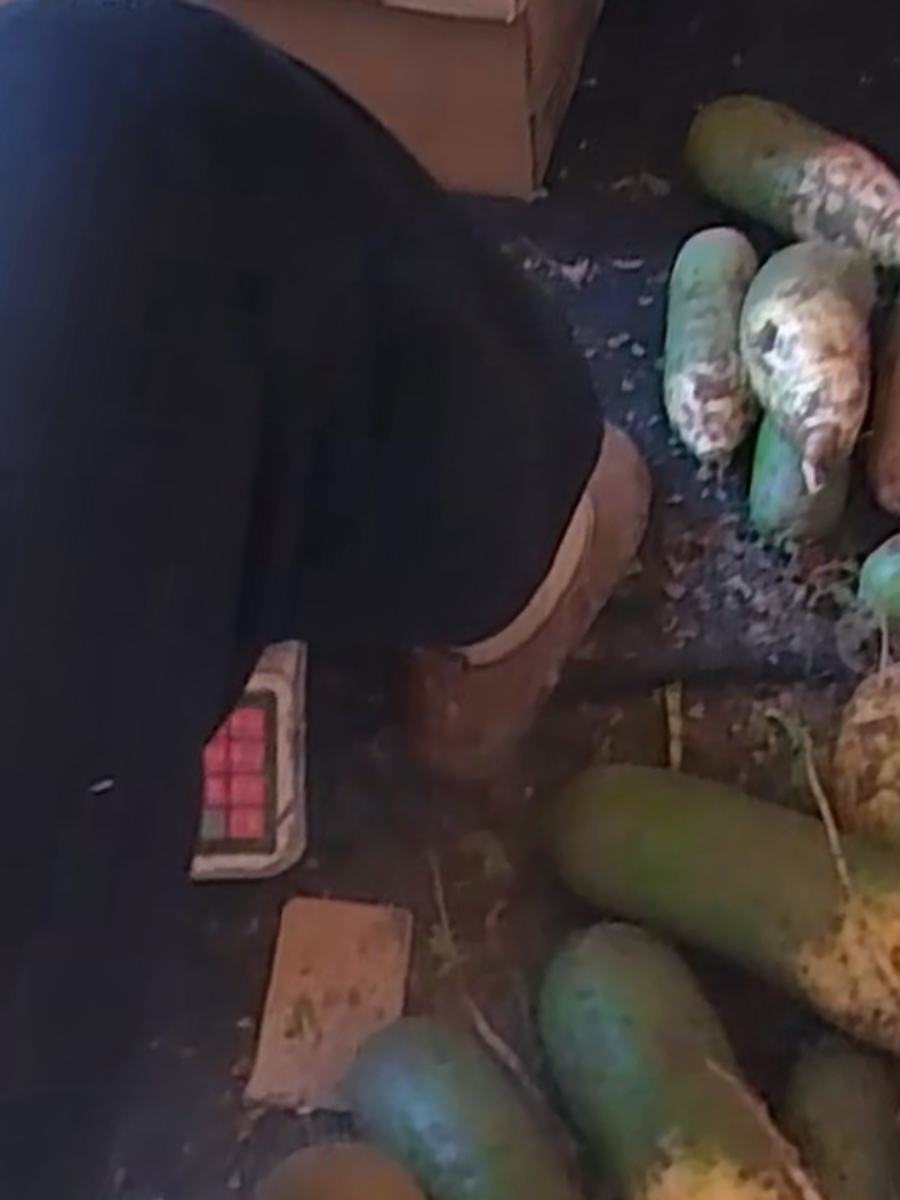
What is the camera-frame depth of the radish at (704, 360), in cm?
80.1
